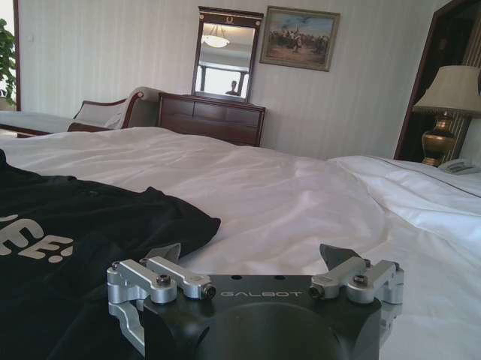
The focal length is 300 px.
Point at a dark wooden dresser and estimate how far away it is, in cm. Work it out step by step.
Location: (231, 121)
Edge pixels: (160, 112), (261, 126)
Apparent span = √((261 - 160)² + (126 - 112)²) = 102 px
True span ≈ 112.5 cm
Distance from the camera = focal length · true span / apparent span = 300 · 112.5 / 102 = 330.9 cm
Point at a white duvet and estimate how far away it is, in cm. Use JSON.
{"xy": [281, 204], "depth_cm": 66.3}
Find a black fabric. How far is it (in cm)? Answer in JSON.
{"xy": [54, 310], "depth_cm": 25.6}
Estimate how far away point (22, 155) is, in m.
0.70
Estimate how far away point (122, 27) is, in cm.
355.7
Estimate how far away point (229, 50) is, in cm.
341.8
